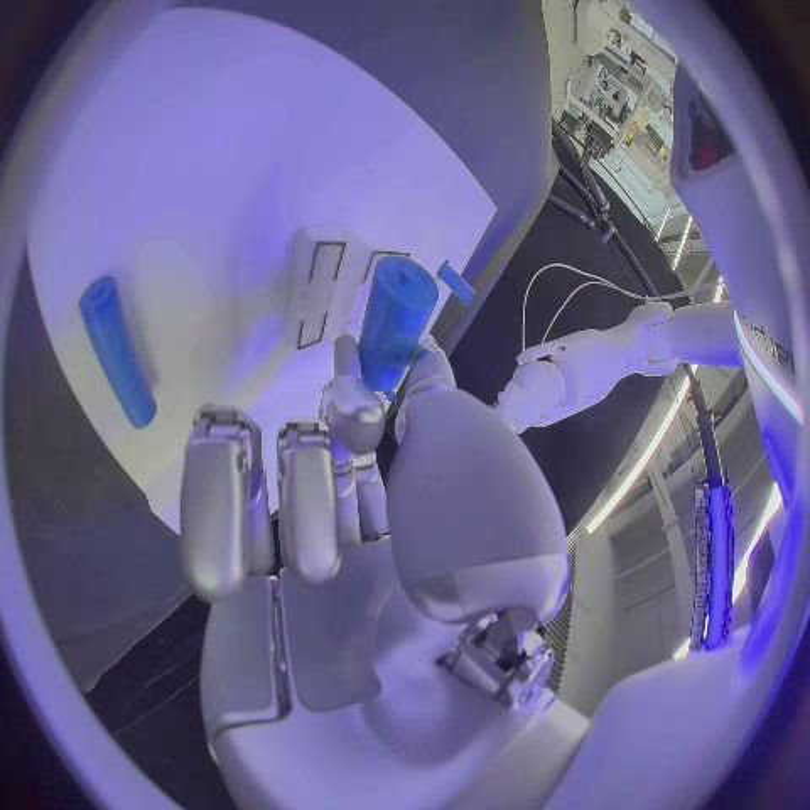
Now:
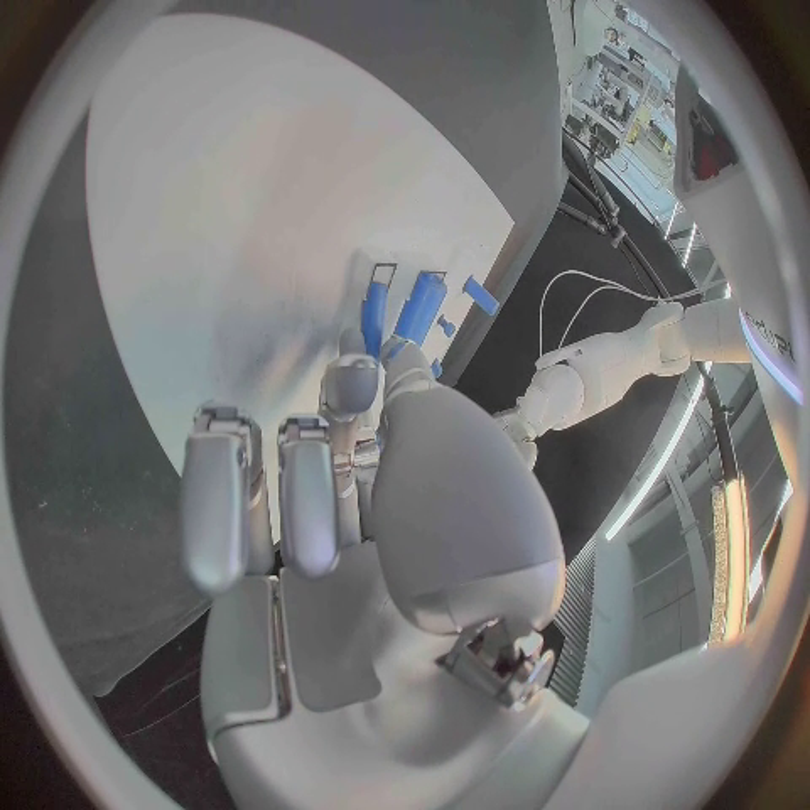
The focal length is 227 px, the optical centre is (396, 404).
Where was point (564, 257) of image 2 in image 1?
[551, 250]
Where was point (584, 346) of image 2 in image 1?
[568, 342]
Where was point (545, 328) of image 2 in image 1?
[528, 322]
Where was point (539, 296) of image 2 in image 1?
[523, 288]
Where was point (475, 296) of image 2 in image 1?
[452, 286]
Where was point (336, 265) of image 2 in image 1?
[275, 252]
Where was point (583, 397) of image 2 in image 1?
[564, 394]
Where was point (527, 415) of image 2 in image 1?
[506, 412]
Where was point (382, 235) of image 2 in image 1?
[331, 215]
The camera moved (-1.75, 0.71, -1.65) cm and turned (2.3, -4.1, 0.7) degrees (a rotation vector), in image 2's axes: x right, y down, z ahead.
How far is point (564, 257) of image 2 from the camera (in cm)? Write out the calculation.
Same point in image 1: (551, 250)
Lens distortion: too large to triangulate
Estimated depth ≈ 51.8 cm
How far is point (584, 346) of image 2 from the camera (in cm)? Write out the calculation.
Same point in image 1: (568, 342)
Lens distortion: too large to triangulate
Estimated depth ≈ 32.7 cm
